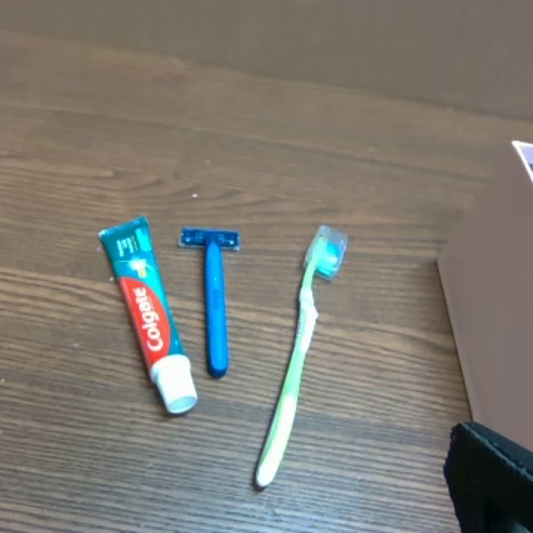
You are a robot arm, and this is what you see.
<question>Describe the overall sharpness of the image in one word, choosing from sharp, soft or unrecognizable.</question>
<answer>Soft</answer>
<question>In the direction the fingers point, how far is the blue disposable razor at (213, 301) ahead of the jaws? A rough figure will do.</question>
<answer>182mm</answer>
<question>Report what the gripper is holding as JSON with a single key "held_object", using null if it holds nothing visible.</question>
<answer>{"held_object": null}</answer>
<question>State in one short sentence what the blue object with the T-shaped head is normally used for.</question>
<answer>It is used for shaving hair.</answer>
